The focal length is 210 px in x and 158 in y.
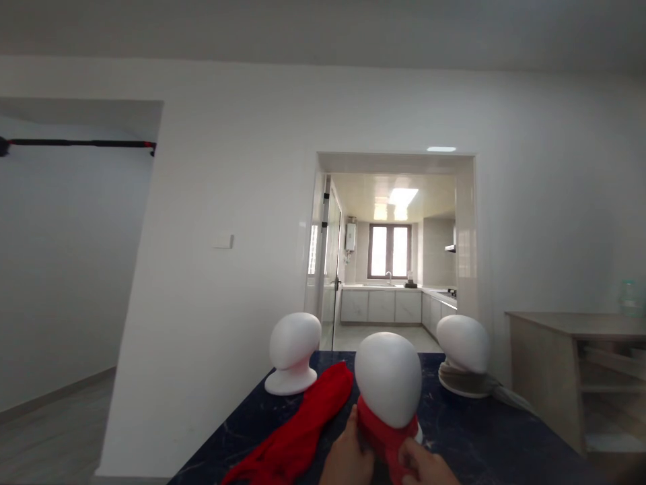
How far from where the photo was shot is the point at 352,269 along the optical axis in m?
4.29

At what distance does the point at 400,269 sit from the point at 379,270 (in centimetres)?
46.2

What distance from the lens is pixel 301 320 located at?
0.76 m

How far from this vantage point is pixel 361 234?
14.539 ft

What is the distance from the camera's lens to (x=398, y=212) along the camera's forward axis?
13.393 feet

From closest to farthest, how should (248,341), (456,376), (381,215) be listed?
(456,376) → (248,341) → (381,215)

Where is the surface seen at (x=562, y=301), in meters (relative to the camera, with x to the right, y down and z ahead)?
(1.191, 0.393, 0.820)

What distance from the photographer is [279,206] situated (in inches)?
45.69

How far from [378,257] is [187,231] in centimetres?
408.3

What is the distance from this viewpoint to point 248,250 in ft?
3.77

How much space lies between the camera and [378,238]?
4.69 m

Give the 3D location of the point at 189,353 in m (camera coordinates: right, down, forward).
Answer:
(-0.609, 0.696, 1.126)

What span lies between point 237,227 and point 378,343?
3.183 feet

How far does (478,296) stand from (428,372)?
20.88 inches

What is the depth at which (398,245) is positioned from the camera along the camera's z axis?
4511mm

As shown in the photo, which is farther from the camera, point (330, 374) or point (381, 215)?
point (381, 215)

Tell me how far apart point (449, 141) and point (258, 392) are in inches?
88.04

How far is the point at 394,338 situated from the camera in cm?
49.4

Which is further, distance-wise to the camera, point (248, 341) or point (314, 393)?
point (248, 341)

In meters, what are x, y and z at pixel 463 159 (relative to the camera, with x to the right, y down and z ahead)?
(0.722, -0.573, 0.993)

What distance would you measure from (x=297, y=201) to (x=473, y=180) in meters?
0.92

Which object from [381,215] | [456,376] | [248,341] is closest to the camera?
[456,376]
